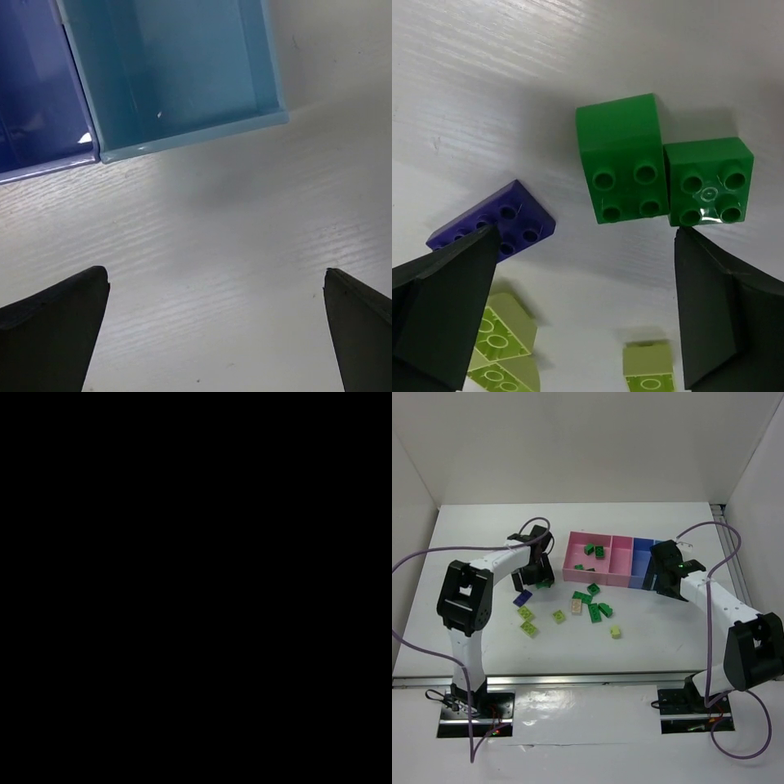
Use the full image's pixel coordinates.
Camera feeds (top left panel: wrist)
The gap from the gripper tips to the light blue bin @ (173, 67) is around 4.8 inches.
